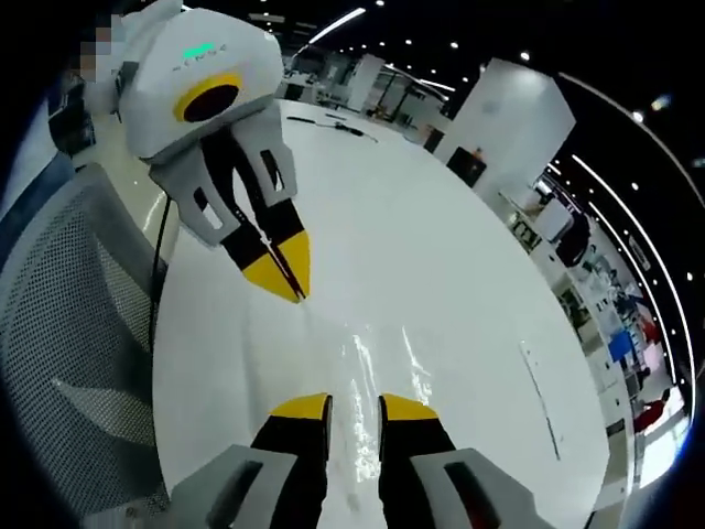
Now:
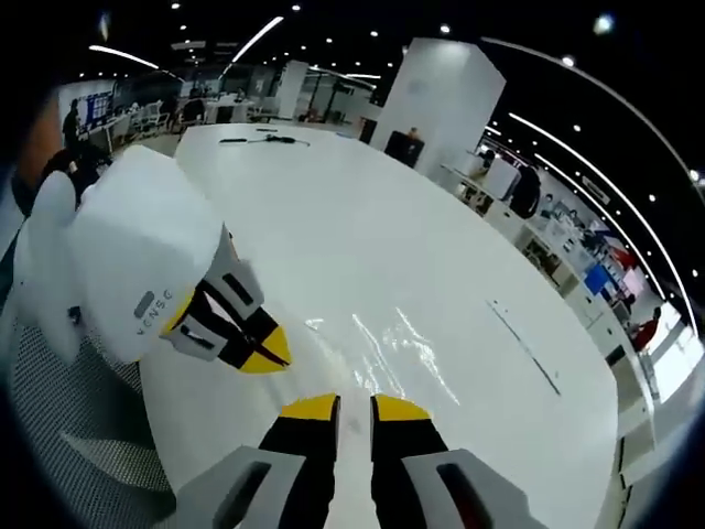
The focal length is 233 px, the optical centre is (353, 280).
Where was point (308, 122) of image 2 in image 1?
[376, 118]
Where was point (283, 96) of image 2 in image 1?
[355, 87]
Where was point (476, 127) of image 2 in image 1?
[539, 161]
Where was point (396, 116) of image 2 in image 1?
[463, 132]
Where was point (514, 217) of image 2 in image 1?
[558, 263]
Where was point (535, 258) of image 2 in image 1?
[567, 308]
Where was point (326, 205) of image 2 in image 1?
[386, 209]
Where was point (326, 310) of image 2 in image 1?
[369, 325]
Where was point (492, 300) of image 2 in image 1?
[526, 350]
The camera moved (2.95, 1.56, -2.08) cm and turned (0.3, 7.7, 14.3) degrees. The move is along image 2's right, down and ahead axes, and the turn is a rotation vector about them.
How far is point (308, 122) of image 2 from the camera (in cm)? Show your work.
Match in image 1: (376, 118)
Lens distortion: too large to triangulate
Depth by eye ≈ 456.5 cm
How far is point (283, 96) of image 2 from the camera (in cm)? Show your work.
Match in image 1: (355, 87)
Lens distortion: too large to triangulate
Depth by eye ≈ 381.8 cm
